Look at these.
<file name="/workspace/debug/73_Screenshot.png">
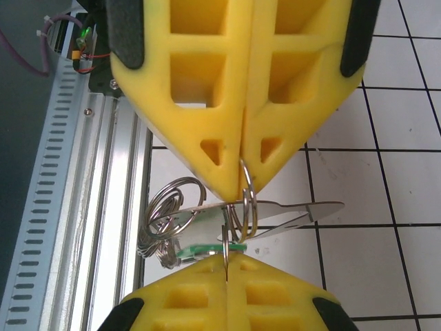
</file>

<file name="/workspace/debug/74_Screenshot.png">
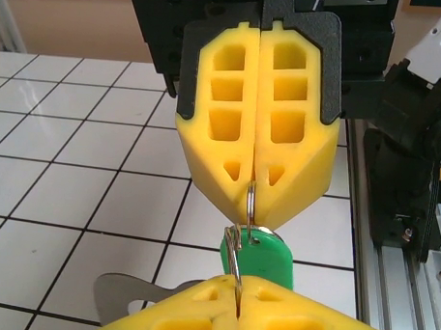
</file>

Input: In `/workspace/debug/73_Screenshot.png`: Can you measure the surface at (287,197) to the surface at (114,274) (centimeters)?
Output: Around 21.3 centimetres, point to point.
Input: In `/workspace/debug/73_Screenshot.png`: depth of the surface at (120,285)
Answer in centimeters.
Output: Its depth is about 28.3 centimetres.
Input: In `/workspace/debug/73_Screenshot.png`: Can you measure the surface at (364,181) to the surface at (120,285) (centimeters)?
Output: Around 31.4 centimetres.
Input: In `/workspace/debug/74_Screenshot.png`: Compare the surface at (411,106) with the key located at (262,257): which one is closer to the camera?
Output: The key located at (262,257), it seems.
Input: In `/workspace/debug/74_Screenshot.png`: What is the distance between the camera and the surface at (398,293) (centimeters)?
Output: Around 36.7 centimetres.
